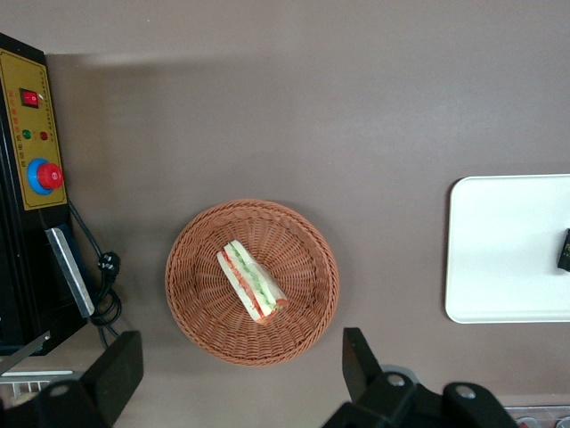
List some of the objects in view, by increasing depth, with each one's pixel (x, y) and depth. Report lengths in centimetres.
- sandwich: [258, 292], 53.2 cm
- white tray: [507, 234], 60.4 cm
- small black object: [109, 263], 61.7 cm
- brown wicker basket: [202, 302], 63.7 cm
- white wire rack: [16, 388], 68.3 cm

